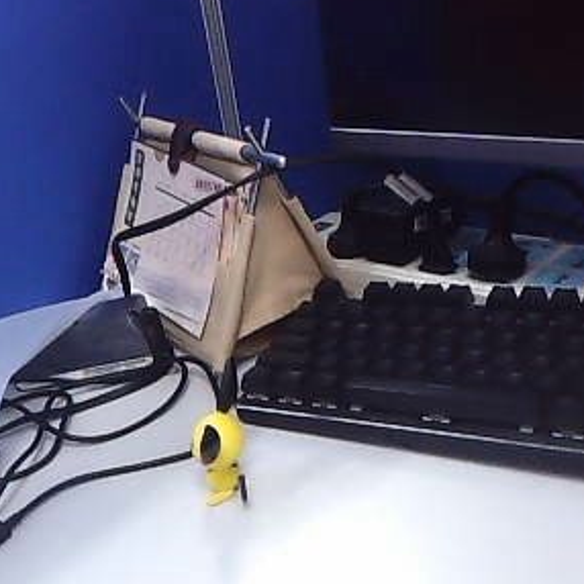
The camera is 0.316 metres above the table.
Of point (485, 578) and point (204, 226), point (485, 578) is lower.
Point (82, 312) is 0.047 metres above the table.
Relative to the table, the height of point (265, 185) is 0.125 metres.
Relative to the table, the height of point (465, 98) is 0.167 metres.
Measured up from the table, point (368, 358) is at 0.036 metres.
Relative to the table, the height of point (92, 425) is 0.000 metres.
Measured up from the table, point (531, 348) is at 0.040 metres.
